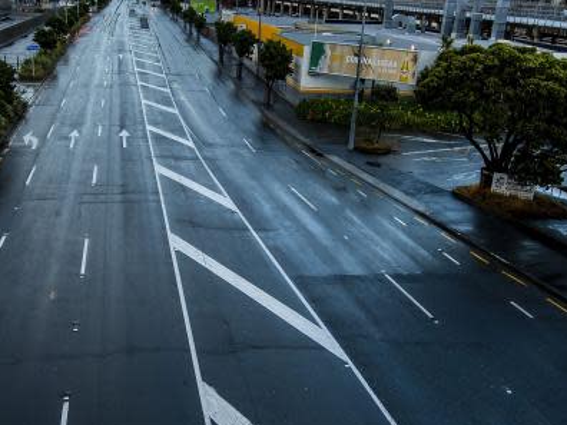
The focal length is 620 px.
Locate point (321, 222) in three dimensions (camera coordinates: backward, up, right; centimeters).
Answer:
(-2695, -32, 147)

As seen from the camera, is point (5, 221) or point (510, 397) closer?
point (510, 397)

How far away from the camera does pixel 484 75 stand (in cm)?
2810

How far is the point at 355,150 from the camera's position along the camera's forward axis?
38.5 m

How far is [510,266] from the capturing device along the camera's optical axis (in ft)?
79.9

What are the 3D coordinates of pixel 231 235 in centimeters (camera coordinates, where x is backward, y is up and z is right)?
(-2474, -83, -218)

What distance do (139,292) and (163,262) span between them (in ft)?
7.47

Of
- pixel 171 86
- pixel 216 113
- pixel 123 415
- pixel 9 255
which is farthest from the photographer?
pixel 171 86

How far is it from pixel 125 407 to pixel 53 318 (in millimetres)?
4514

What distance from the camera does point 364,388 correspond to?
1646 cm

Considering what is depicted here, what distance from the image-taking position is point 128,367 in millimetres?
16043

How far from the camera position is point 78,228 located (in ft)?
78.3

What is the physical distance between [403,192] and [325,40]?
24302mm

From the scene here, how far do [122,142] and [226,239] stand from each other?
15.1 m

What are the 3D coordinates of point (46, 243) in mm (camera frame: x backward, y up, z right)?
(-22329, -1163, -8856)

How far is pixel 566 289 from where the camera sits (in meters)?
23.0

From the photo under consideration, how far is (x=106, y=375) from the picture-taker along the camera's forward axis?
1559 cm

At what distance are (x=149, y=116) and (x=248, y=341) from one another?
28.7 m

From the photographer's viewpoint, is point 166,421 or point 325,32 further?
point 325,32

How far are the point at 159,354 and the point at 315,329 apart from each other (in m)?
4.66

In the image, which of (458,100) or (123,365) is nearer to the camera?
(123,365)

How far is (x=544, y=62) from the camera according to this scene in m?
27.8

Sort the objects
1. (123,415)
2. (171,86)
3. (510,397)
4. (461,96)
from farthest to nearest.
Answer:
(171,86) > (461,96) > (510,397) > (123,415)
